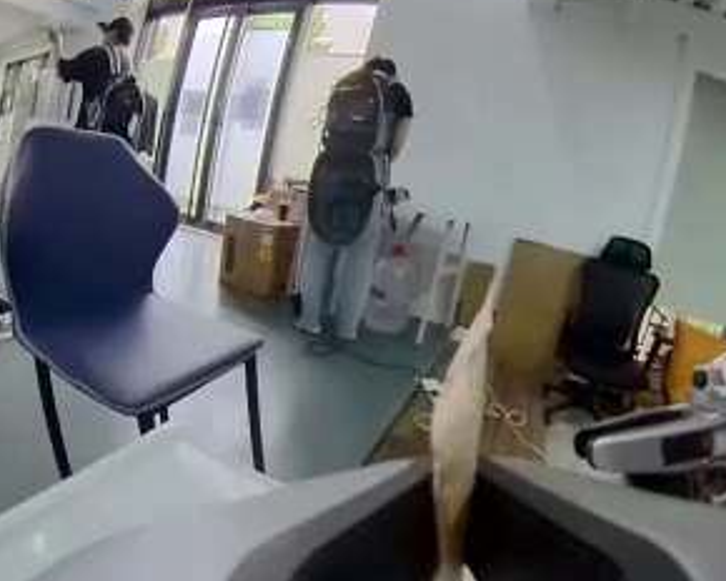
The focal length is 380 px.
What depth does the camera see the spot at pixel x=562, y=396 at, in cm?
216.2 cm
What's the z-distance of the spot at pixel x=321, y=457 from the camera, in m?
1.266 m
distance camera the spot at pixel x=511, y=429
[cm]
173.3 cm
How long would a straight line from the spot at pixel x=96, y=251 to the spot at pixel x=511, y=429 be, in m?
1.815 m
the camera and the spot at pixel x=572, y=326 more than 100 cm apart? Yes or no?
yes
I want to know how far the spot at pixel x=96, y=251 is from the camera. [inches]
31.1 in
